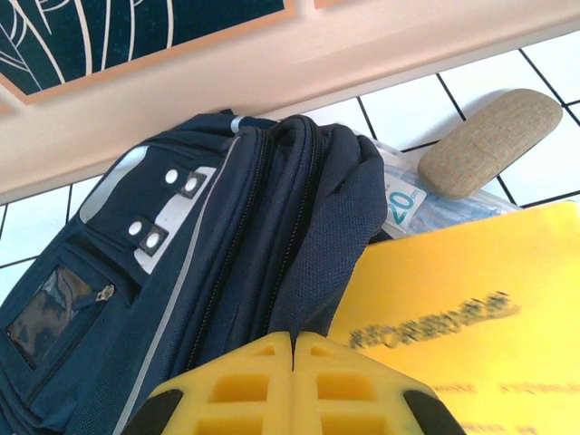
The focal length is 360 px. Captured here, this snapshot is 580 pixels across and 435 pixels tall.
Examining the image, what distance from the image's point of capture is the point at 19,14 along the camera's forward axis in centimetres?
33.3

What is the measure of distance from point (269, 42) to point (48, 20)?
219 mm

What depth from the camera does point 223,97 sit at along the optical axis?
0.46 m

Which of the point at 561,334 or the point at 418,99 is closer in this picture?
the point at 561,334

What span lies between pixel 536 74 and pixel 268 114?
0.32 m

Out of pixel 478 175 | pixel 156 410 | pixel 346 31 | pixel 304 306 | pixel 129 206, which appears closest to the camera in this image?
pixel 156 410

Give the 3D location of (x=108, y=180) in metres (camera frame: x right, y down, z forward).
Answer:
(-0.197, -0.042, 0.389)

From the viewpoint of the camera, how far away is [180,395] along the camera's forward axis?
6.3 centimetres

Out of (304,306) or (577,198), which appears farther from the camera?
(577,198)

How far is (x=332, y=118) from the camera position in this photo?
1.444 feet

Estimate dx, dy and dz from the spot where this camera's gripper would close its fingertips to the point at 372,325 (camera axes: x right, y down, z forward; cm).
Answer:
(3.8, 1.5, 7.3)

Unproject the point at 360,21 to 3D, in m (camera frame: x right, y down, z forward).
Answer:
(0.081, -0.224, 0.402)

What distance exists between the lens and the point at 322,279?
0.328 ft

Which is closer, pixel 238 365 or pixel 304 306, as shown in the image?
pixel 238 365

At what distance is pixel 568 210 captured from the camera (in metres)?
0.15

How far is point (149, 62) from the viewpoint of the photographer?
398 millimetres

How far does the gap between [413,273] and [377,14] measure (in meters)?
0.35

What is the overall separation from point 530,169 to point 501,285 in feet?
0.86

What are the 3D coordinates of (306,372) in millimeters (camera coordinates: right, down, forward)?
(4, 30, 70)

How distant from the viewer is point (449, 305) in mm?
160

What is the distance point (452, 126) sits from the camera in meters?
0.40

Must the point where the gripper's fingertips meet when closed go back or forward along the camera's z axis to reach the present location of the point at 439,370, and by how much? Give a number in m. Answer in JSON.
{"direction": "forward", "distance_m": 0.062}

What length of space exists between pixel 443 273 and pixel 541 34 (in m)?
0.43

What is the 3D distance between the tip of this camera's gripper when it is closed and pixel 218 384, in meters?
0.03

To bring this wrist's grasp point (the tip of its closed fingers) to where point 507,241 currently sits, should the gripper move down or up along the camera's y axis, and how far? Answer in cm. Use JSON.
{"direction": "up", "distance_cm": 2.4}

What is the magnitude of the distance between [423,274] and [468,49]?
0.41 metres

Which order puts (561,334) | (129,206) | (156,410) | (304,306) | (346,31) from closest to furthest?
(156,410) → (304,306) → (561,334) → (129,206) → (346,31)
